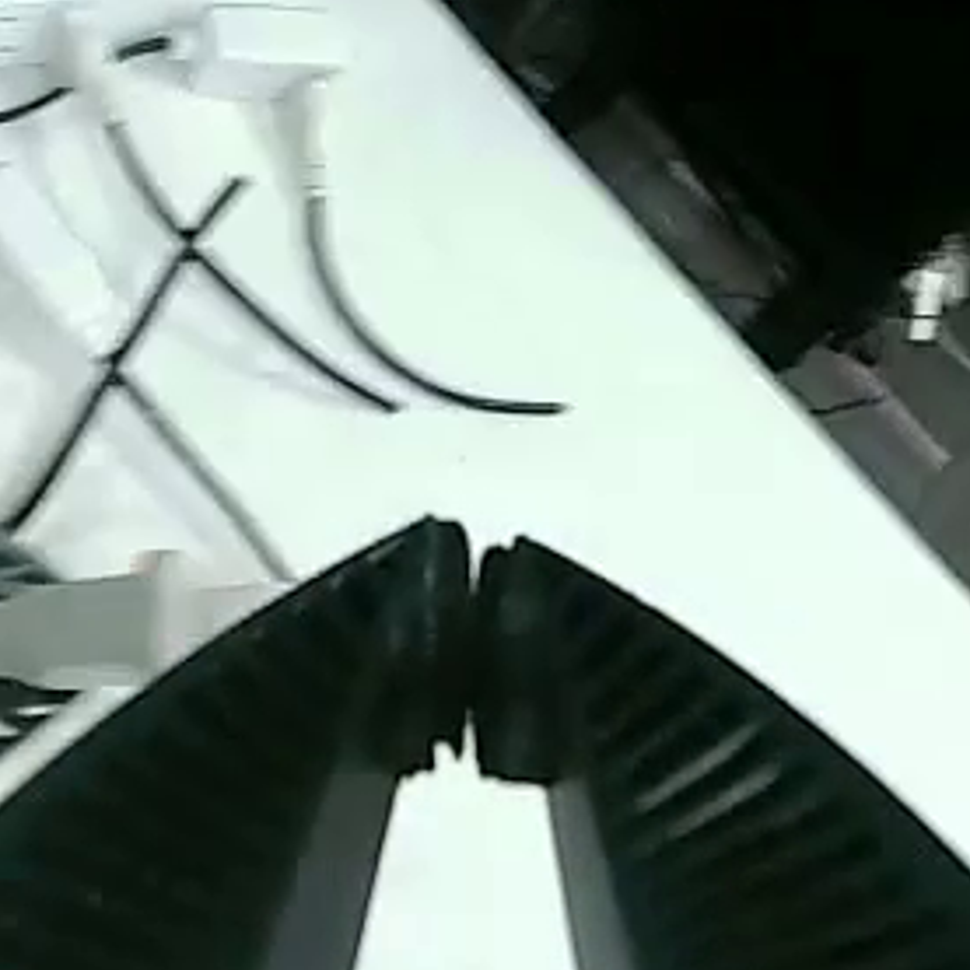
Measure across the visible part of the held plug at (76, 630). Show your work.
True size ~ 1.4 cm
Edges: (65, 581), (90, 691)
Apparent size = sqrt((90 - 65)**2 + (691 - 581)**2) = 113 px
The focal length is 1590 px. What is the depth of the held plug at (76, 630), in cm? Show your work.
Depth = focal length * true size / apparent size = 1590 * 1.4 / 113 = 19.7 cm
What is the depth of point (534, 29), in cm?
191.4
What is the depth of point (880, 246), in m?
1.61
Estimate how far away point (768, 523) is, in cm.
55.2
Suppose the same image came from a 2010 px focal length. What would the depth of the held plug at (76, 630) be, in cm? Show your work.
Depth = focal length * true size / apparent size = 2010 * 1.4 / 113 = 24.9 cm
